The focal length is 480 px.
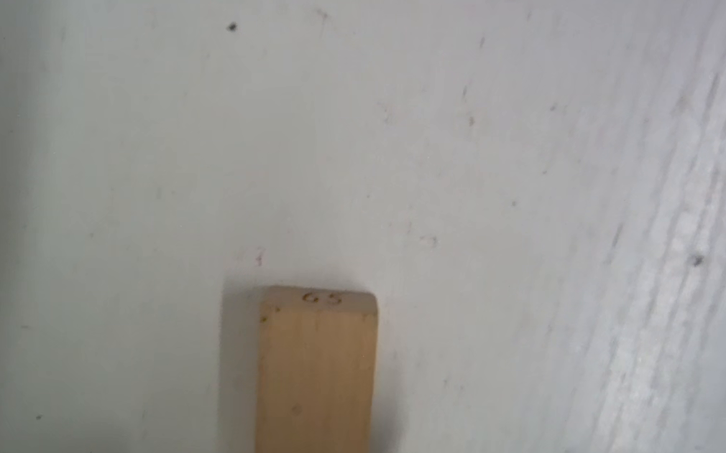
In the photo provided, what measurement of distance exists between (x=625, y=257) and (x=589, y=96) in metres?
0.033

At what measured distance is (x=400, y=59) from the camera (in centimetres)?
10.1

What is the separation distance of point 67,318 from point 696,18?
148 mm

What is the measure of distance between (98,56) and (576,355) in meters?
0.121

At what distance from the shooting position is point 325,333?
3.81 inches

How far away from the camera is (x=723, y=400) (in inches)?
4.36

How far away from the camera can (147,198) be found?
0.349 ft

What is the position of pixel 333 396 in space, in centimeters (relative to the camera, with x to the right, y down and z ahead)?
(-0.6, 3.3, 9.9)

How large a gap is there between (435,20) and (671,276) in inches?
2.80

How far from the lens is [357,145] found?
0.341 ft

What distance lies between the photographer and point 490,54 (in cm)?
10.1

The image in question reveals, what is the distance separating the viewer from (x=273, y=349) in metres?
0.097

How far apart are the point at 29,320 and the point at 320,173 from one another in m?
0.078

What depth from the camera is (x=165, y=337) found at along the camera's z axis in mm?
111

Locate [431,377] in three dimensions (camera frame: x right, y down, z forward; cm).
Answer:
(1.5, 3.3, 11.2)

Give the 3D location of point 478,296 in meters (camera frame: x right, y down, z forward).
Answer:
(0.025, 0.015, 0.108)

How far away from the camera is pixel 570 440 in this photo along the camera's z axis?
0.371 ft

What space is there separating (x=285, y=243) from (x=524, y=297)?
54mm
